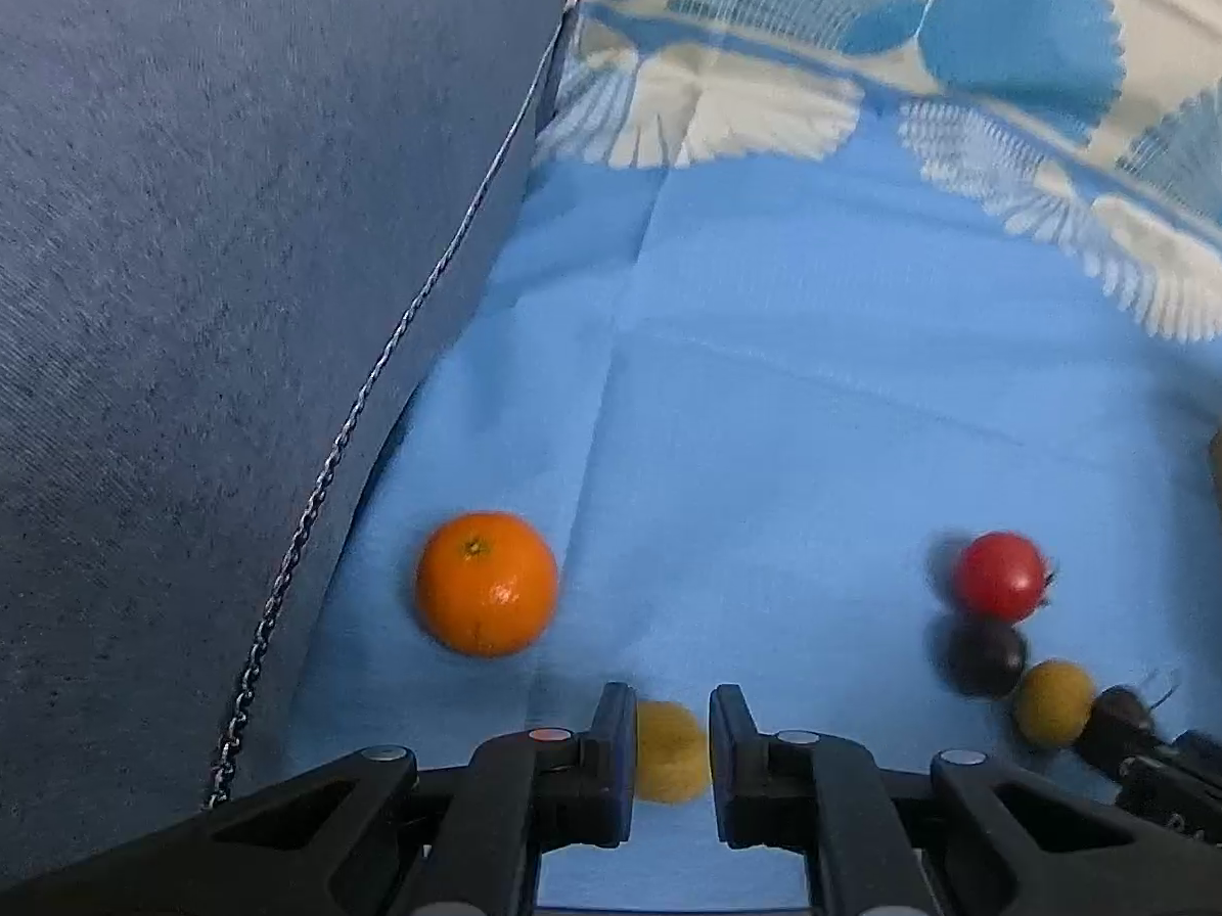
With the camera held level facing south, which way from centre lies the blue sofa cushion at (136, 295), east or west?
East

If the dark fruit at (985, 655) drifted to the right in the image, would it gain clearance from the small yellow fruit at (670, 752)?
Yes

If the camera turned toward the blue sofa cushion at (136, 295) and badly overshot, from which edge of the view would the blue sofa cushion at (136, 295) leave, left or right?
Right

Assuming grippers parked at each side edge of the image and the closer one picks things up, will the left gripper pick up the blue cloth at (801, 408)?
No

